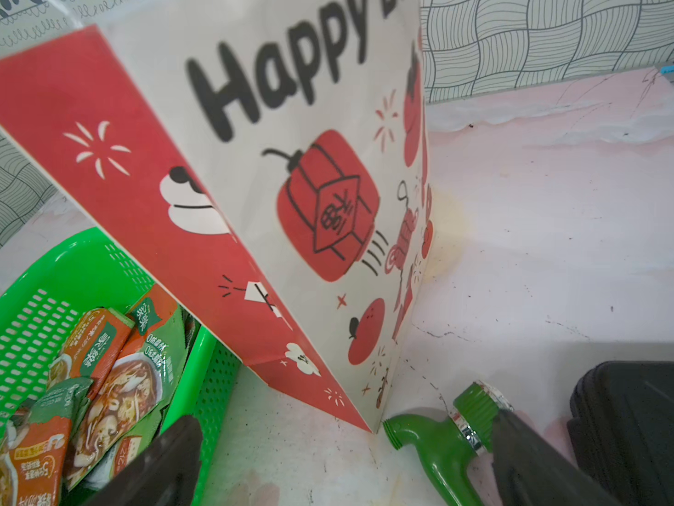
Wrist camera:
**Taking depth into account, what's the distance between the spot at 71,93 and the spot at 508,445? Answer in centimeters. Roughly is fine. Return JSON.**
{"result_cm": 17}

**So how far is the spot at 279,360 from the spot at 561,226? Answer in centimeters. Roughly is fine. Return JSON.**
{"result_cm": 30}

**What's the distance to the spot at 94,172 from the camera position? Answer in centimeters. Roughly is fine. Return JSON.**
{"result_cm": 13}

**So how far away from us is the spot at 655,230 in this picture? Answer in centimeters. Roughly is fine. Return JSON.**
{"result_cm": 28}

**Who is nearer to the camera, the spot at 508,445 or the spot at 279,360? Return JSON.**
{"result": "spot at 508,445"}

**Does the spot at 71,93 appear deeper in the image than the spot at 408,331? Return JSON.**
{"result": false}

**Tell me if the spot at 561,226 is beyond 70 cm from the camera. Return JSON.**
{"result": false}

